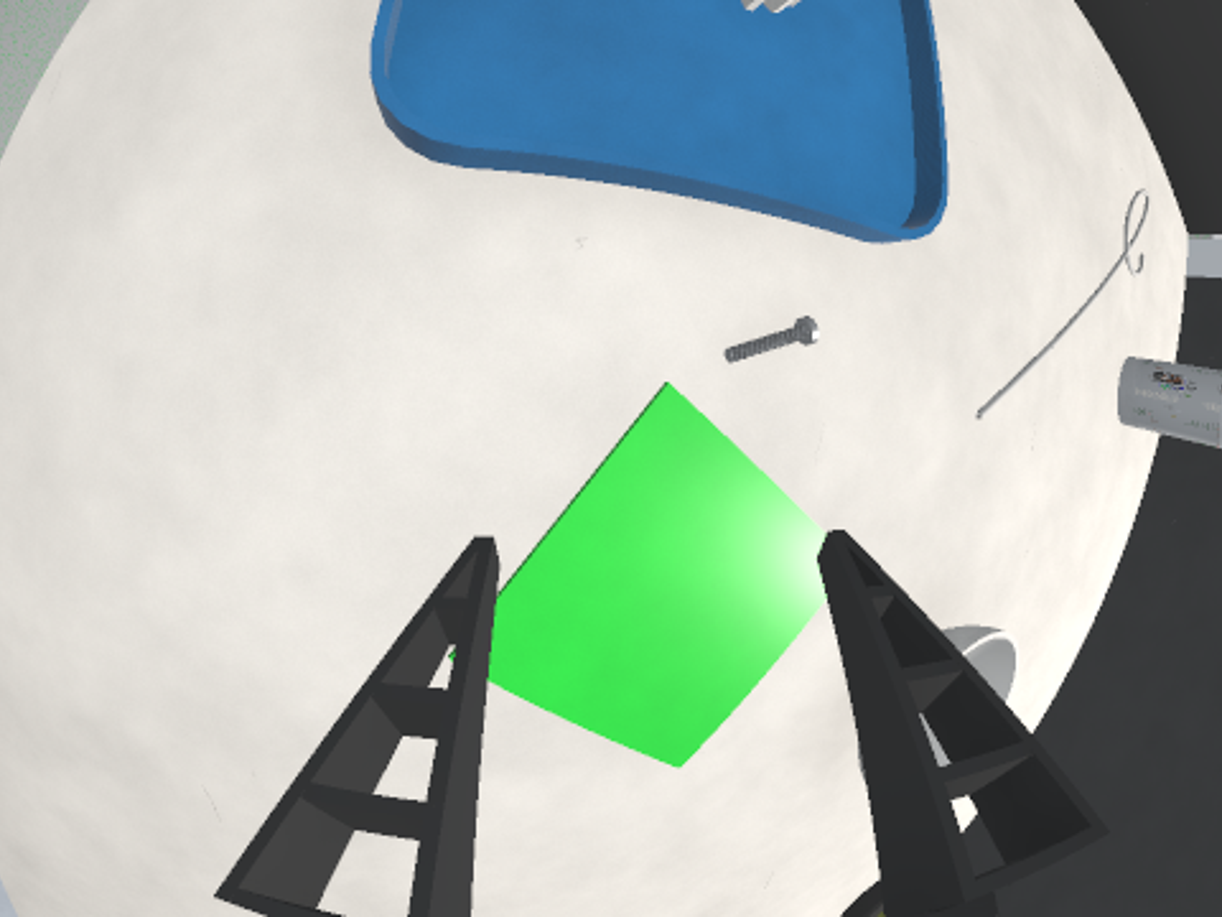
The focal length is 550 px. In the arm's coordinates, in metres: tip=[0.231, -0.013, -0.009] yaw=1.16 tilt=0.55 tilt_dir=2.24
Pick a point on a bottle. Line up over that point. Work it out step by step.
Bottle: at (1200, 408)
Where the gripper would land: (612, 500)
Gap right in the picture ≈ 0.375 m
Gap up in the picture ≈ 0.033 m
Picture right, in the arm's axes = (cos(yaw), sin(yaw)) = (cos(1.16), sin(1.16)) = (0.399, 0.917)
Picture up, in the arm's axes = (-sin(yaw), cos(yaw)) = (-0.917, 0.399)
Move = gap right · picture right + gap up · picture up = 0.375 · (0.399, 0.917) + 0.033 · (-0.917, 0.399) = (0.119, 0.357) m
Goal = tip + move = (0.231, -0.013) + (0.119, 0.357) = (0.350, 0.344) m
Distance to move = √(0.119² + 0.357²) = 0.376 m
Lined up to begin with (within 0.02 m)? 0.376 ≥ 0.02, so no
